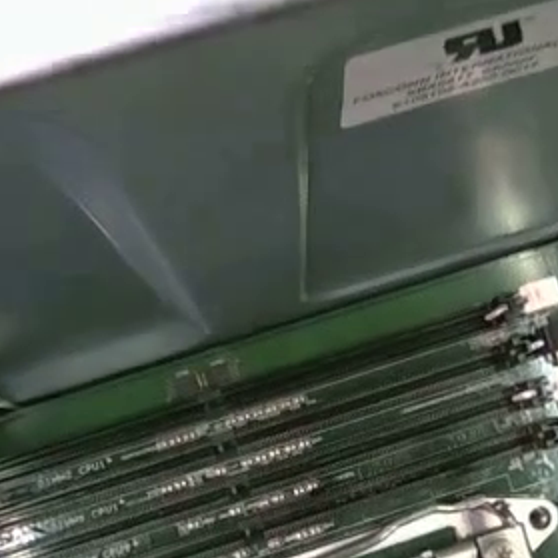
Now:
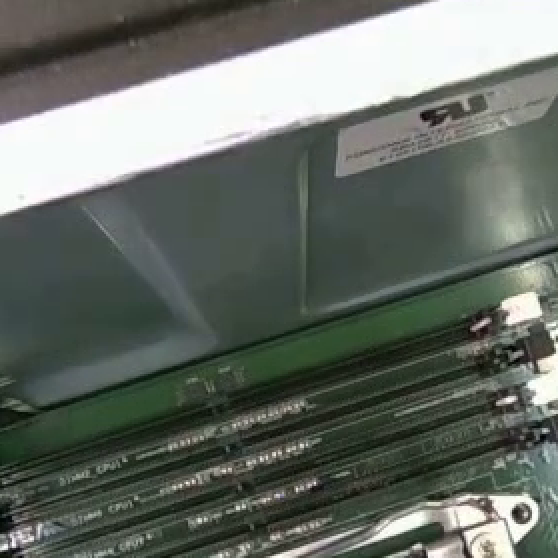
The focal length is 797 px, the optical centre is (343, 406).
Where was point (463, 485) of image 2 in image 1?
[476, 487]
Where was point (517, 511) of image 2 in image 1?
[535, 515]
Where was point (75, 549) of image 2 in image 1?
[54, 557]
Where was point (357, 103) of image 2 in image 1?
out of view
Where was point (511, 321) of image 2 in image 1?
[529, 308]
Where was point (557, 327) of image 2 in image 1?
out of view
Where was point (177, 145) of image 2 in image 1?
[128, 23]
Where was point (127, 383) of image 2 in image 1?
[111, 376]
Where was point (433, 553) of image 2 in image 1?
out of view
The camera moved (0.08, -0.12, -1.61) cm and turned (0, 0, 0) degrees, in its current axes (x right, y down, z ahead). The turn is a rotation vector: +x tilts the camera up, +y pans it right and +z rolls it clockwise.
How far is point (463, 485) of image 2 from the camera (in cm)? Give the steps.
Same point in image 1: (476, 487)
Lens distortion: small
Corrected for the turn = (476, 487) rotated by (0, 0, 0) degrees = (476, 487)
Disparity in x = 476 - 463 = 13 px
Pixels from centre = 476 - 343 = 133 px
Depth = (focal length * move right - pixels from centre * move ahead) / disparity = (797 * 0.08 - 133 * (-1.61)) / 13 = (63.76 - (-214.13)) / 13 = 277.89 / 13 = 21.4 cm
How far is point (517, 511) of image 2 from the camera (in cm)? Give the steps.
Same point in image 1: (535, 515)
Lens distortion: small
Corrected for the turn = (535, 515) rotated by (0, 0, 0) degrees = (535, 515)
Disparity in x = 535 - 517 = 18 px
Pixels from centre = 535 - 343 = 192 px
Depth = (focal length * move right - pixels from centre * move ahead) / disparity = (797 * 0.08 - 192 * (-1.61)) / 18 = (63.76 - (-309.12)) / 18 = 372.88 / 18 = 20.7 cm
